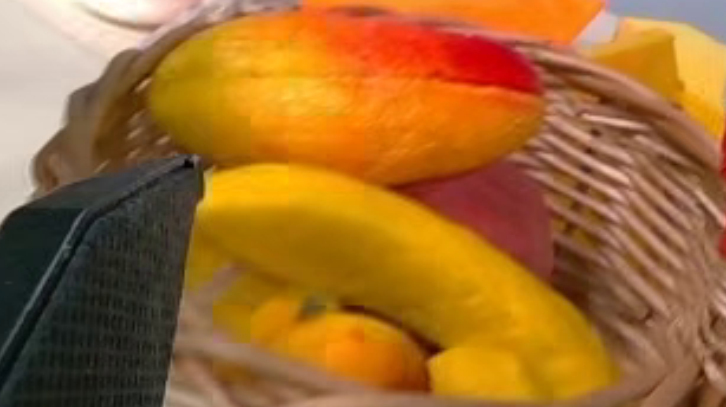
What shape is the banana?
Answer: The banana is long and curved.
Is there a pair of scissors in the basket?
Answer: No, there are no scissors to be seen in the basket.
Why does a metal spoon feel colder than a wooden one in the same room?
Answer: Metal conducts heat away from your hand faster than wood does.
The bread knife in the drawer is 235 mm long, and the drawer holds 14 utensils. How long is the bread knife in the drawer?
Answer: The bread knife is 235 mm long.
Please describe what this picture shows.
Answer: A woven basket holds several fruits, including a banana, a long yellow-to-red fruit and something small and orange. A dark textured gripper finger reaches in from the left. Some orange and yellow things are partly visible behind the basket.
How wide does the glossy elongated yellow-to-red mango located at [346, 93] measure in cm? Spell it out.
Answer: four centimetres
